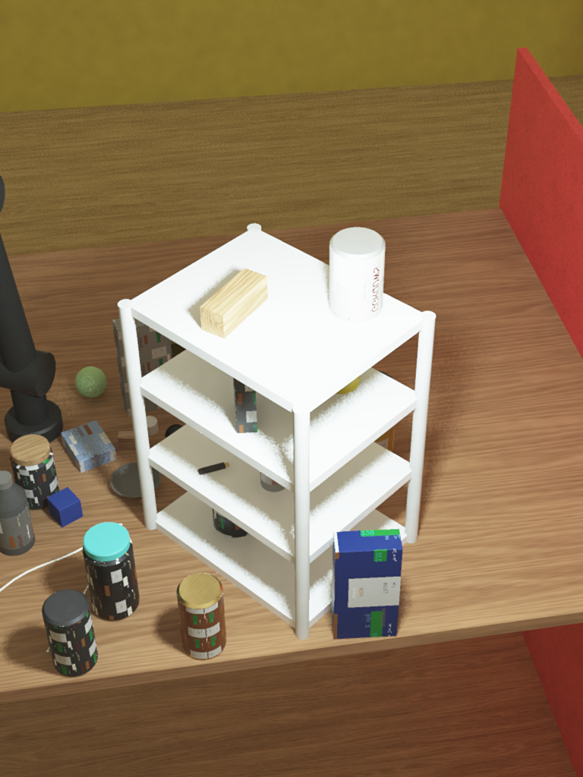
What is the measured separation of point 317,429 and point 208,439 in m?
0.260

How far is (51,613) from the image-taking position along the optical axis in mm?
1733

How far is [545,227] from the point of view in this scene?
8.083 ft

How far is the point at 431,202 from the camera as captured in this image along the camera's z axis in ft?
14.450

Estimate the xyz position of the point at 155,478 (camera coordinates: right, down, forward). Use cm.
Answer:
(-22.9, 15.1, 209.5)

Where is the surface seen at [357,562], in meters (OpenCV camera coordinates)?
(0.093, 0.243, 1.738)

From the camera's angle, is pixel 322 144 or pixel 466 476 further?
pixel 322 144

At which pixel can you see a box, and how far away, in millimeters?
[244, 407], 1711 millimeters

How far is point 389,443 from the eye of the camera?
211.3cm

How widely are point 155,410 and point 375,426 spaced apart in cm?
60.9

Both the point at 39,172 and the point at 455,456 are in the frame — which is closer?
the point at 455,456

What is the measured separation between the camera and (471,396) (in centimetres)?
226.1

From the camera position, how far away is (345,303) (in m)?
1.677

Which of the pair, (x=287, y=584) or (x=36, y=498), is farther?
(x=36, y=498)

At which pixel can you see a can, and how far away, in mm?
(356, 274), 1642 mm

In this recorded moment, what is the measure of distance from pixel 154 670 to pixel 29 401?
558mm

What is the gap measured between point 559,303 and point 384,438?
561mm

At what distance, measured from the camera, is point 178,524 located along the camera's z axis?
200.4cm

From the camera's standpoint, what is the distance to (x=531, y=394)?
2265mm
